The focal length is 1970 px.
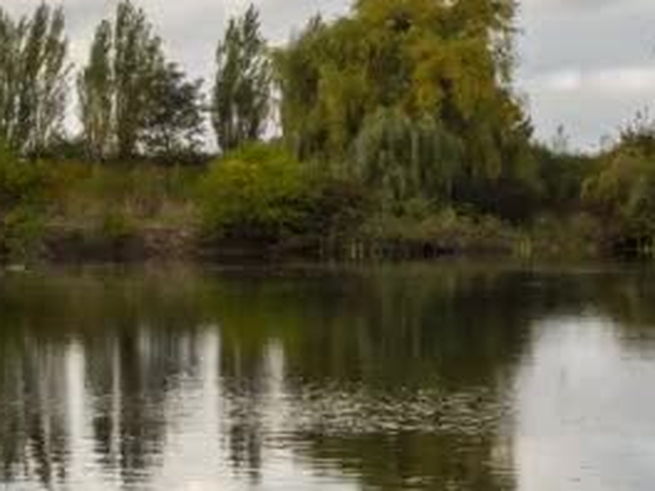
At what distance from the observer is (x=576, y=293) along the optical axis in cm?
4437

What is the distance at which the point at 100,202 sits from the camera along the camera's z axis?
7152cm

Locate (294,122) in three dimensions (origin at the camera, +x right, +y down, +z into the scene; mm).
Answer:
(-1222, -4483, 72086)

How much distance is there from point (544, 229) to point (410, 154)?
7.62m

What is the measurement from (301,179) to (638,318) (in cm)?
3367

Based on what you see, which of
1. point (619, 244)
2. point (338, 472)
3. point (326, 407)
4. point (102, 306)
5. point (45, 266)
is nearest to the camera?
point (338, 472)

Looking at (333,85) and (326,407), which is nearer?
(326,407)

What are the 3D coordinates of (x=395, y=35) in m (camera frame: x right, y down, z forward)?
(2.45, -7.56, 71.47)

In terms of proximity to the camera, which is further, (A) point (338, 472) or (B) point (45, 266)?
(B) point (45, 266)

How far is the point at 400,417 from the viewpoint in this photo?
19643mm

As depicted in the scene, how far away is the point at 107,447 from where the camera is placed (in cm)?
1754

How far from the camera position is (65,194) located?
72234 millimetres

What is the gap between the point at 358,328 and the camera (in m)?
32.8

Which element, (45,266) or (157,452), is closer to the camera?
(157,452)

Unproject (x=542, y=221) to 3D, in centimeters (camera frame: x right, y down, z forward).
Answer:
(788, -87, 7339)

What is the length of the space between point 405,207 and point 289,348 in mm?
40531

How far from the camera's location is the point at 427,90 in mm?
69105

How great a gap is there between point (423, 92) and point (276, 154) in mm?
5567

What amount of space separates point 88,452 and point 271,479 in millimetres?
2427

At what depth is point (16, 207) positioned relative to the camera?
6950cm

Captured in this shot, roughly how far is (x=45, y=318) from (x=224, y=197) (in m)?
34.1

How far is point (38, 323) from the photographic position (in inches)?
1331

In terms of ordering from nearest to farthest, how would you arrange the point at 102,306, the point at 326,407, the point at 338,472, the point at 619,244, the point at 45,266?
the point at 338,472 < the point at 326,407 < the point at 102,306 < the point at 45,266 < the point at 619,244
